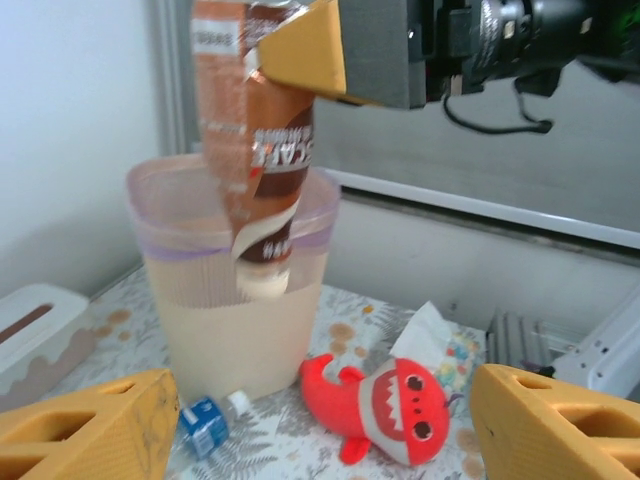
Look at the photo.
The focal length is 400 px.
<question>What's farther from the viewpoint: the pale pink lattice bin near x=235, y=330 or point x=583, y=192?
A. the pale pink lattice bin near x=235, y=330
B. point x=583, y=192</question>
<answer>B.</answer>
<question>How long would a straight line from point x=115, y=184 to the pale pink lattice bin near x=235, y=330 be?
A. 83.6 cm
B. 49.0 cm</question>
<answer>B.</answer>
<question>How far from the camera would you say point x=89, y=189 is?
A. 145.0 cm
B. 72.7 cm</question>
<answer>B.</answer>
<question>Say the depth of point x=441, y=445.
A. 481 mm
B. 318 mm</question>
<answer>A.</answer>
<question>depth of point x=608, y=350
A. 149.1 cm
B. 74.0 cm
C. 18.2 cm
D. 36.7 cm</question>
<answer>D.</answer>
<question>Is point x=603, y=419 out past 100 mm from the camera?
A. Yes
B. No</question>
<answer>B.</answer>
